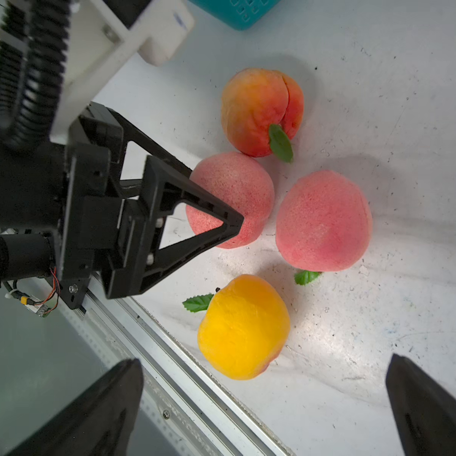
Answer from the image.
1. How much distance separates the camera from the bright yellow peach at column 243, row 331? A rough figure will do.
It's 0.19 metres away.
2. Left of the end effector or right of it, where's the bright yellow peach at column 243, row 331?
Looks like left.
